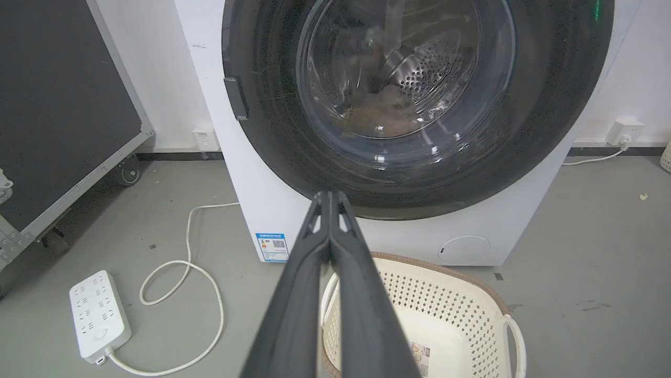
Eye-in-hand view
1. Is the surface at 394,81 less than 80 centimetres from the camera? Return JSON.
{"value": true}
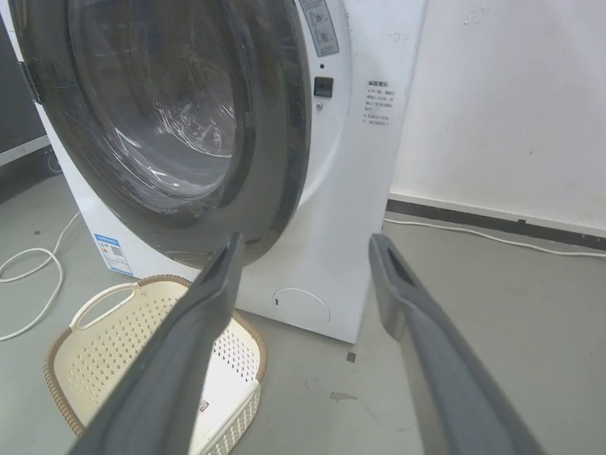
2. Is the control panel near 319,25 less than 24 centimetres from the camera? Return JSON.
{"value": false}
